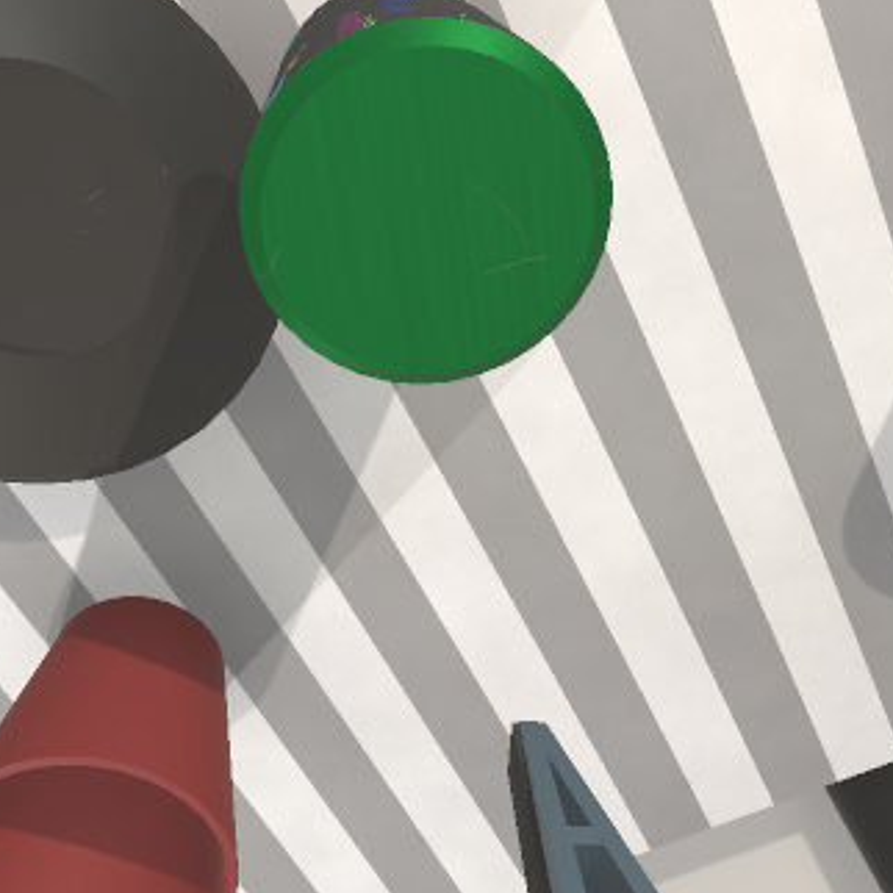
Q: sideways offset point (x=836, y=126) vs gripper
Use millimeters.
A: Just about 149 mm right.
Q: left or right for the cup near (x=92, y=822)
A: Left, that's it.
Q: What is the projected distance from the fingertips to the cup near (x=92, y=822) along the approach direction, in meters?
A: Around 0.162 m to go.
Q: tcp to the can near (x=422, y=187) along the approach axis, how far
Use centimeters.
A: 8.0 cm more.
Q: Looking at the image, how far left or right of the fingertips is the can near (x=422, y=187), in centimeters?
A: Probably 2.5 cm right.
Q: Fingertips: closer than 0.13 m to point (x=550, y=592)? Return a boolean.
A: false
